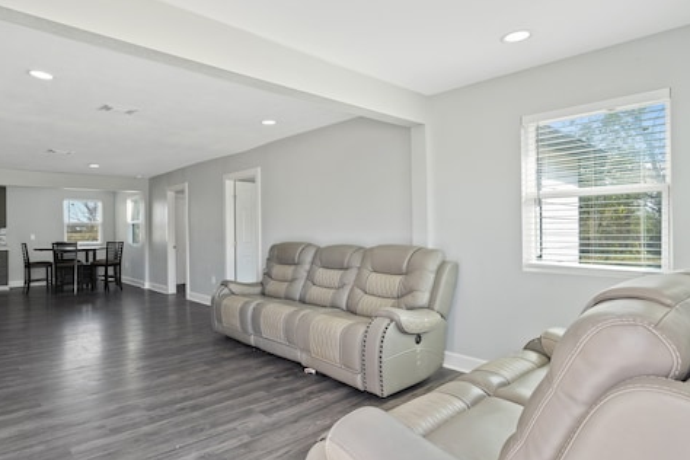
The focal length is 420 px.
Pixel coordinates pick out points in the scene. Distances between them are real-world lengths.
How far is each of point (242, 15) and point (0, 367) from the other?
3649 millimetres

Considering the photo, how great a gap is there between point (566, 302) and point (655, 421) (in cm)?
249

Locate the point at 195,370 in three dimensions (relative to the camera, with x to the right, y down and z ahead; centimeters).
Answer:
(-129, 121, 348)

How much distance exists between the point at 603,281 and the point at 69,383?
156 inches

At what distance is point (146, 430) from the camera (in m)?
2.44

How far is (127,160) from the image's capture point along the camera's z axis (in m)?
6.12

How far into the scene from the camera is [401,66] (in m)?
3.02

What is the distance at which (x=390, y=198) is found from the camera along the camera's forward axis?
4073mm

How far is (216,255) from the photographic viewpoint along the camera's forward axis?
6.31m

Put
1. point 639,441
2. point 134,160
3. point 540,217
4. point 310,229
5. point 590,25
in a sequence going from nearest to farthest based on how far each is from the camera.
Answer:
1. point 639,441
2. point 590,25
3. point 540,217
4. point 310,229
5. point 134,160

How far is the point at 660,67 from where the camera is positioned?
2.68 metres

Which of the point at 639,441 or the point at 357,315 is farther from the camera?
the point at 357,315

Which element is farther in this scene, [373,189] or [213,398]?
[373,189]

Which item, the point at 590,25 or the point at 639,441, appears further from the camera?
the point at 590,25

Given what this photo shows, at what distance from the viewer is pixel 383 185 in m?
4.12

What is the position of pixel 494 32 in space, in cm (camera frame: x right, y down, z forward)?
(87, -117, 256)

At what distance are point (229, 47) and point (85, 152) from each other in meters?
4.24

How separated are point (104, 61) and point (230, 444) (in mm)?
2518

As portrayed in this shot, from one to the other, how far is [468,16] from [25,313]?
22.2 feet

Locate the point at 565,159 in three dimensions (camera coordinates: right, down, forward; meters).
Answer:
(1.54, -0.50, 3.10)

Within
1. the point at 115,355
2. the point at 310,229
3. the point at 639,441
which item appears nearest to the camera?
the point at 639,441

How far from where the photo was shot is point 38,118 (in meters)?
3.77

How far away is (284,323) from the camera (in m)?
3.59
